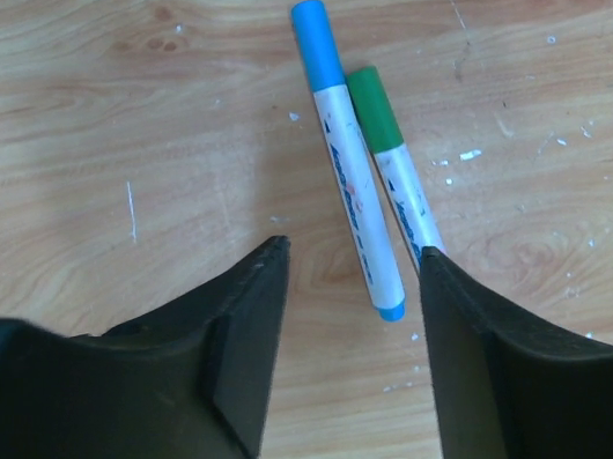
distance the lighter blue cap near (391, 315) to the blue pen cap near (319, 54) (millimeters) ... 102
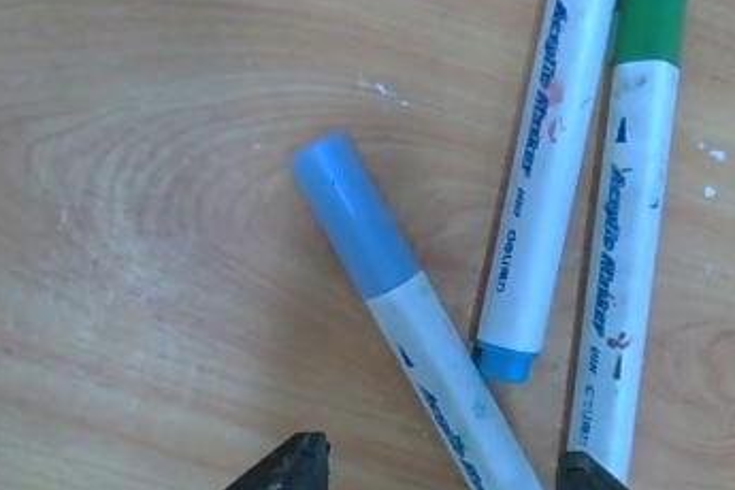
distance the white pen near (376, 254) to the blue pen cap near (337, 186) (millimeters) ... 14
